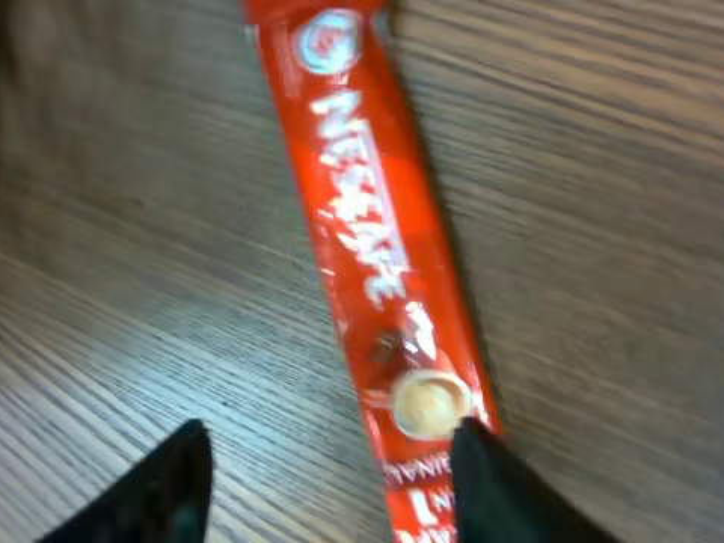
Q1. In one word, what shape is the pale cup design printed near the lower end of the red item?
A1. Round

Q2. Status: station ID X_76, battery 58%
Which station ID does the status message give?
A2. X_76

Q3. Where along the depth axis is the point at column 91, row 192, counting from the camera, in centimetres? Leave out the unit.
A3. 14.7

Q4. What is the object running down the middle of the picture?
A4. A Nescafe coffee stick

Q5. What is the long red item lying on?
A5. A wood-grain surface

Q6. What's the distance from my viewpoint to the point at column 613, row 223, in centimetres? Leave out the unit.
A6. 10.8

